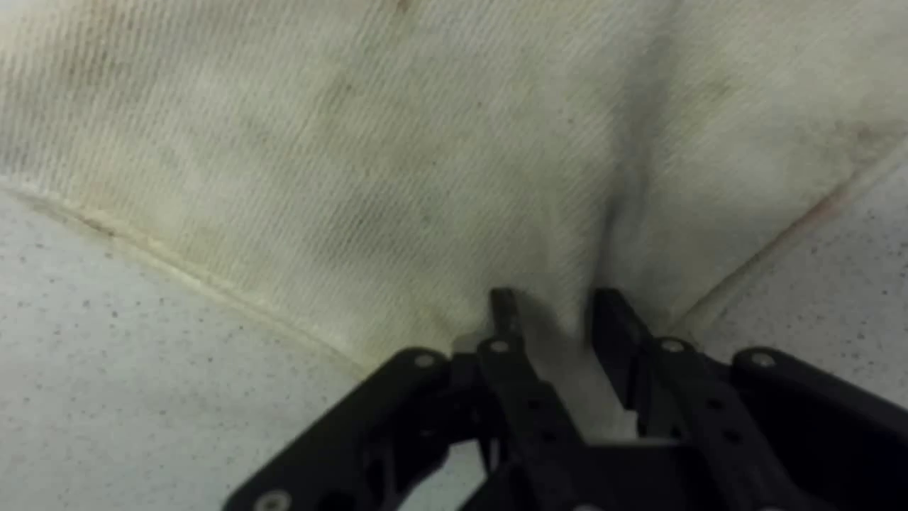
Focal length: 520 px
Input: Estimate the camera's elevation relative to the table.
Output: 15.7 centimeters
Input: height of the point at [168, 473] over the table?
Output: 0.0 centimeters
